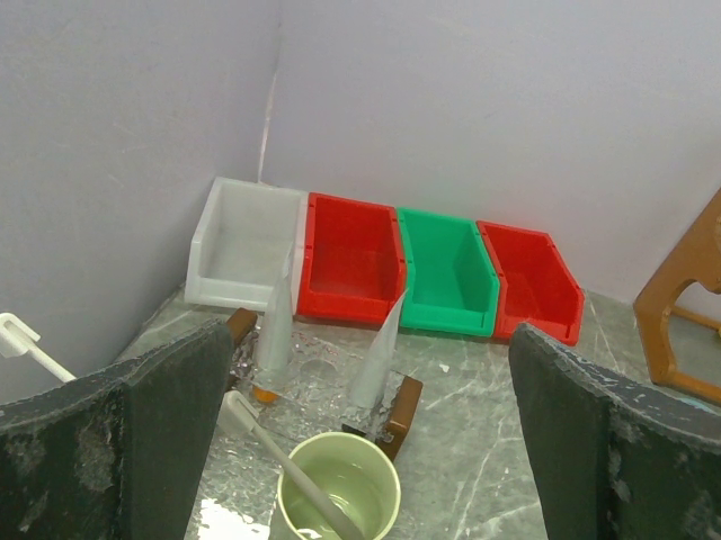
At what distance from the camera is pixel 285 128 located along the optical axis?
76.5cm

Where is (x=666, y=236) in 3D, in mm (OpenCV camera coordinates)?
(455, -49, 692)

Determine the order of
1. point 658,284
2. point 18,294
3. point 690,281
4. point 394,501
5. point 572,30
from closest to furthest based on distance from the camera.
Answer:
point 394,501 → point 18,294 → point 572,30 → point 690,281 → point 658,284

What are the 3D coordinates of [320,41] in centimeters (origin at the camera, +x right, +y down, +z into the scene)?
(-5.4, -31.9, 68.0)

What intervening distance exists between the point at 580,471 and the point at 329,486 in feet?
1.106

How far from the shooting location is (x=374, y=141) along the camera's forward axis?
736 millimetres

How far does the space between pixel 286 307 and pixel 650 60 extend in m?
0.545

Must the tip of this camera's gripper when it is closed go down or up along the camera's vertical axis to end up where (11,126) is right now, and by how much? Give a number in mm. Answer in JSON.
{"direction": "up", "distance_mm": 109}

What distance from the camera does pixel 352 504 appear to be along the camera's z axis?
39.3 centimetres

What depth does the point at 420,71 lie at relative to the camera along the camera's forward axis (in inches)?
26.18

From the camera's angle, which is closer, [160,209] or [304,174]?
[160,209]

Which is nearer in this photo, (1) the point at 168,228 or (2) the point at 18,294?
(2) the point at 18,294

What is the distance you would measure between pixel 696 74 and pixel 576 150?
163 mm

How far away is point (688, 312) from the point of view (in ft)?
2.434

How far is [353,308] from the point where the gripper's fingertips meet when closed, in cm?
41.2

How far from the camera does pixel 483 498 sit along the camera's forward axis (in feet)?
1.482

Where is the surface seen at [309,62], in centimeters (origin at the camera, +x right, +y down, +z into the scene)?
(-7.2, -29.7, 70.1)

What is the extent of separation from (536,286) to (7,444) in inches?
27.94

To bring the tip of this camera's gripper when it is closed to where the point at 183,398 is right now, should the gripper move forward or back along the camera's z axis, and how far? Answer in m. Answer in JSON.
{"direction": "back", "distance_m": 0.033}

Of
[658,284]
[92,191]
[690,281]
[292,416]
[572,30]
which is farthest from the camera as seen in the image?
[658,284]

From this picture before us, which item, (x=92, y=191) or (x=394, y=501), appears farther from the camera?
(x=92, y=191)

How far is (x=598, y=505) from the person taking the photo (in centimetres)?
8.3

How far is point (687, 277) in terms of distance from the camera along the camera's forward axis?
639mm

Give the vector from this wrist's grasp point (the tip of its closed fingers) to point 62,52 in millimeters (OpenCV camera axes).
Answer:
(-204, -166, 189)

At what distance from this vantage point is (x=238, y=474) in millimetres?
423

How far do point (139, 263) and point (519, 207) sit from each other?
52.5 centimetres

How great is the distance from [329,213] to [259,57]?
226 mm
